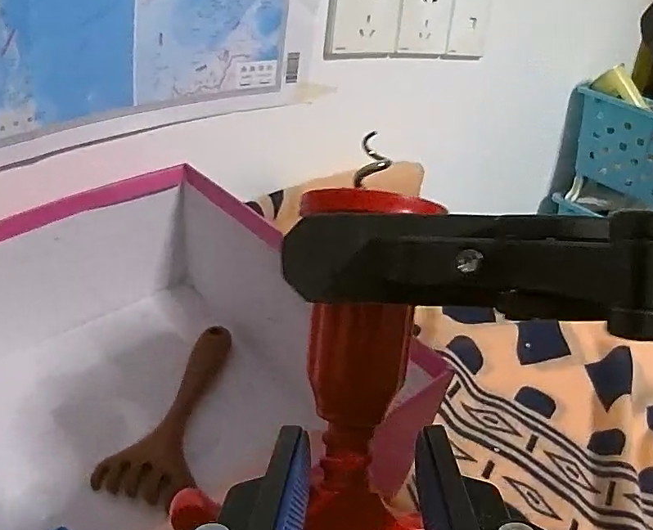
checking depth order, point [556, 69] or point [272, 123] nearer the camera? point [272, 123]
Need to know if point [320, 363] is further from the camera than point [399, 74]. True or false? false
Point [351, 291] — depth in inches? 3.9 inches
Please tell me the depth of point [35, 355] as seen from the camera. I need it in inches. 12.3 inches
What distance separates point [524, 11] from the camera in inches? 22.7 inches
